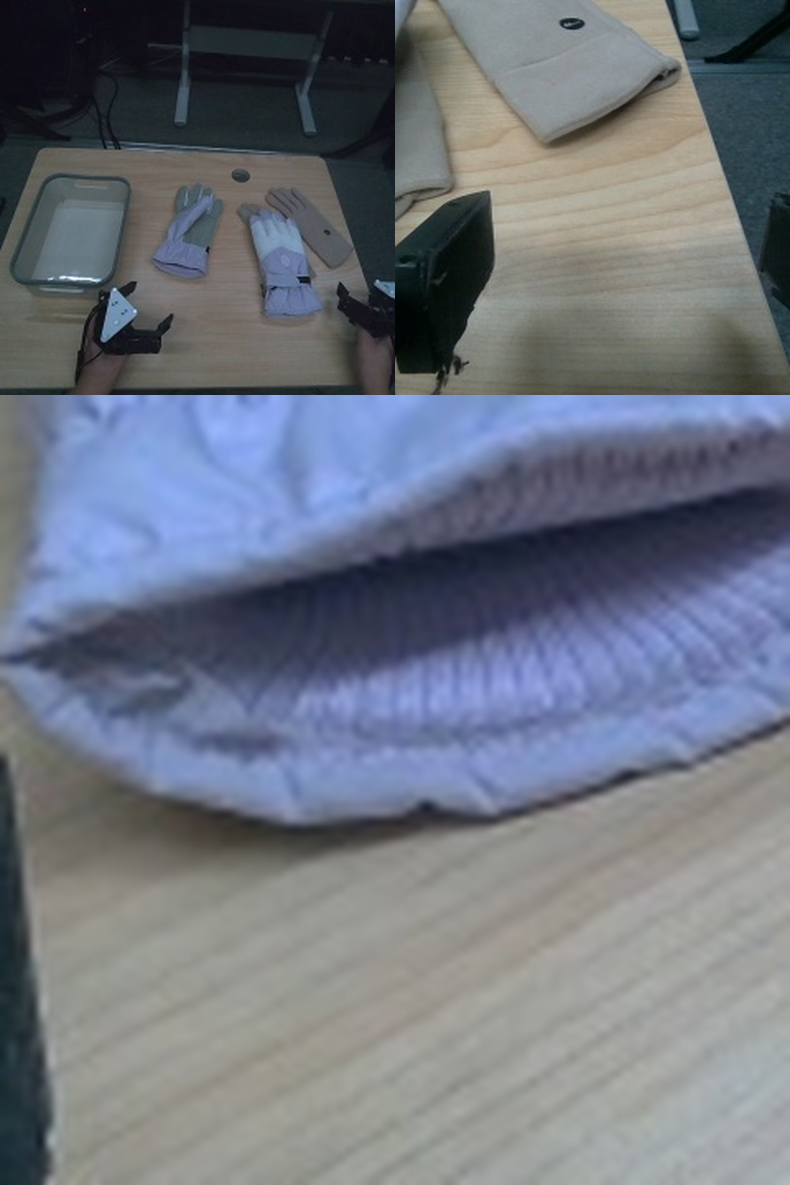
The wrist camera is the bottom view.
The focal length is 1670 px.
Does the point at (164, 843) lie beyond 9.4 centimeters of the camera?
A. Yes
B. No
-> A
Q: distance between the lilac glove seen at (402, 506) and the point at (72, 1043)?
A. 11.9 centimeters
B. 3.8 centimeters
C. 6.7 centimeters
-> C
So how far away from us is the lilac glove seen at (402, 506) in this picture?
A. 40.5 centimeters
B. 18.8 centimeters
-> B
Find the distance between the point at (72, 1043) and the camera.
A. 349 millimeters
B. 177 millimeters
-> B
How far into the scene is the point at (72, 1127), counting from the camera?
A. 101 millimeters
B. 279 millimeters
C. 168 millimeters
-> C
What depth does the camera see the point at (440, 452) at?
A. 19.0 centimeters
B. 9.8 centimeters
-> A
